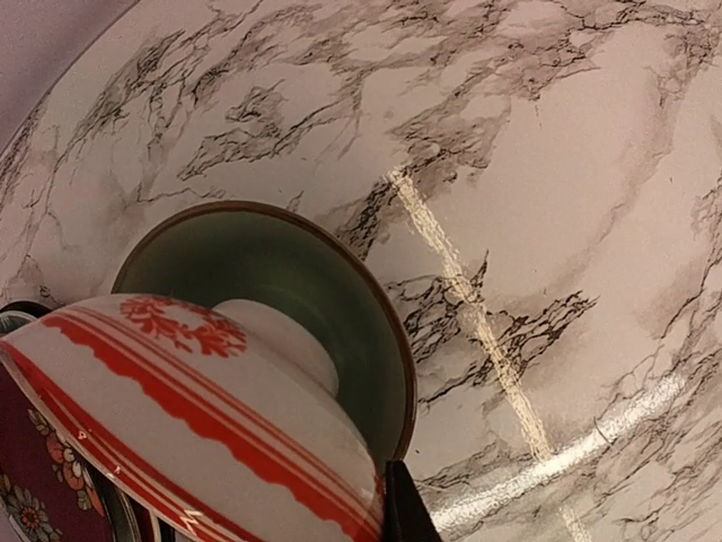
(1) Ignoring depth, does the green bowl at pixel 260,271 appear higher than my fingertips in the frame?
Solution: Yes.
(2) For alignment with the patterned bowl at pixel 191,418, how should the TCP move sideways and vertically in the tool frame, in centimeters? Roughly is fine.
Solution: The move is 3 cm to the left and 5 cm up.
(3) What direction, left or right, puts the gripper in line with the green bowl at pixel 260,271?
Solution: Going by the photo, left.
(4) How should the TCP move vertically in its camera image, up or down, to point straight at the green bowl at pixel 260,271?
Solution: Up.
